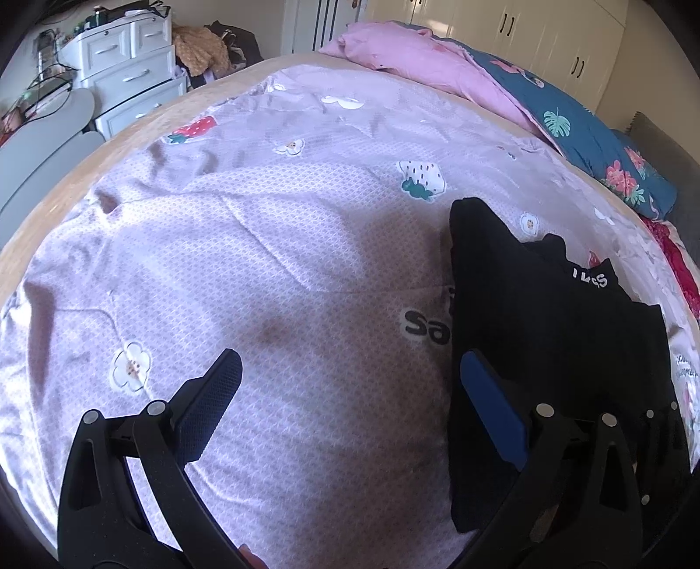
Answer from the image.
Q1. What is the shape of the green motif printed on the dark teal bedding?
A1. A split tropical leaf

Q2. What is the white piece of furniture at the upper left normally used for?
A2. Storing items in drawers

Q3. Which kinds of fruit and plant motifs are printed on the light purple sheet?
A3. Strawberries and flowers

Q4. What's the distance to the lilac printed bedsheet @ (263, 245) from the camera position?
A4. Around 17.8cm

